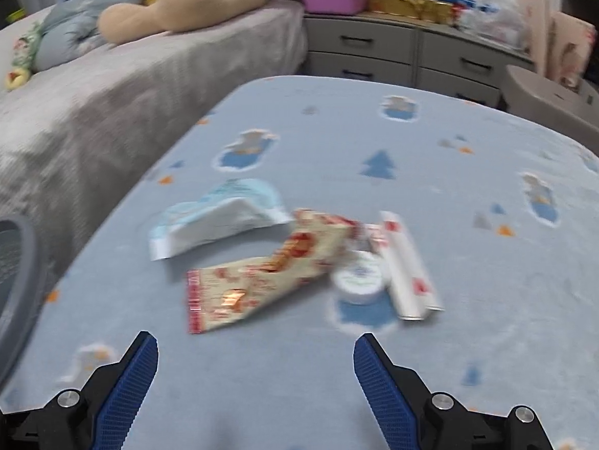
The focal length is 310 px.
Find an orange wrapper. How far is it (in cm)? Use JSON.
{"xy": [223, 294], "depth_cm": 21.5}
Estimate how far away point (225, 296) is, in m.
0.215
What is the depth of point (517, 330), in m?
0.165
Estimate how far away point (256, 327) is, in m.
0.205
